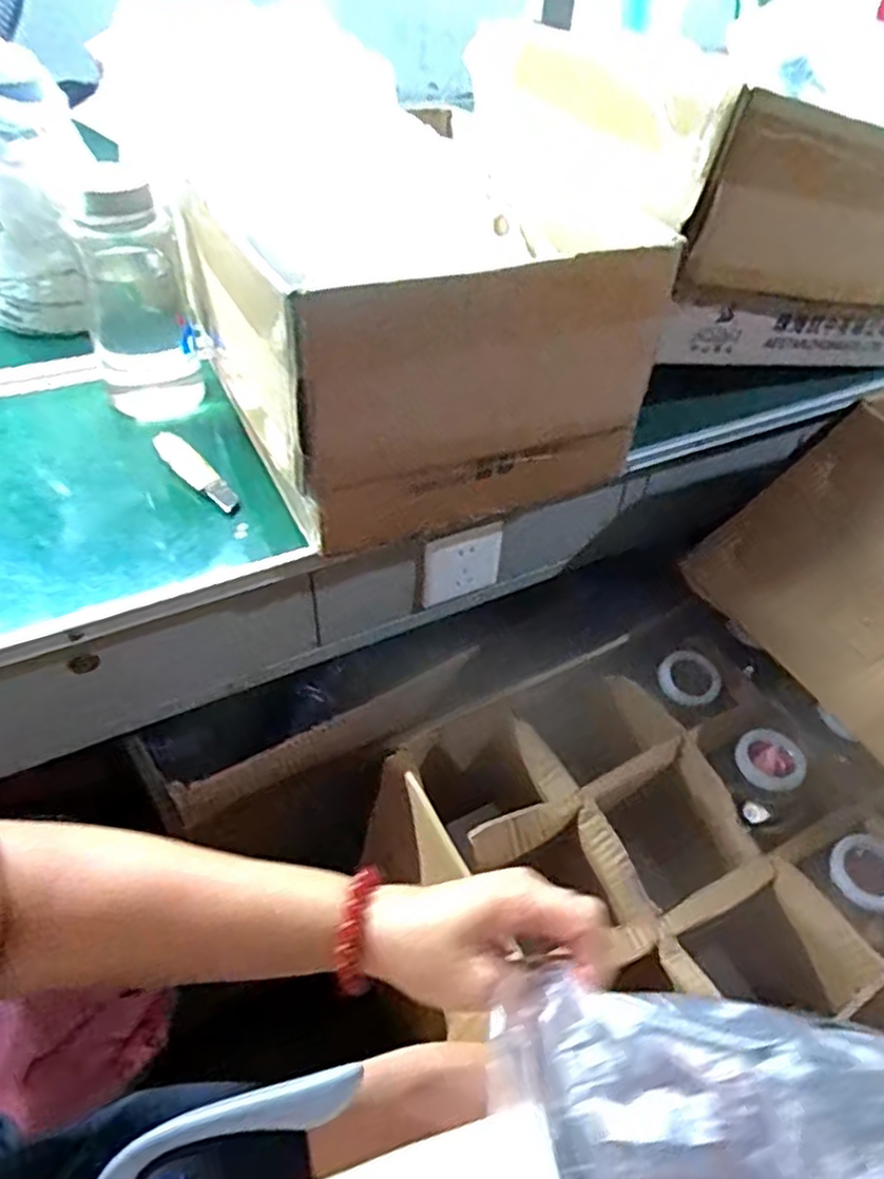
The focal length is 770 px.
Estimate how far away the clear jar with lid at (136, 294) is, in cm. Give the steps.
Edges: (106, 163), (163, 423)
Physical span ≈ 23.3 cm
Span in the image = √((163 - 106)² + (423 - 163)²) = 266 px
Distance = focal length · physical span / span in the image = 770 · 23.3 / 266 = 67.4 cm
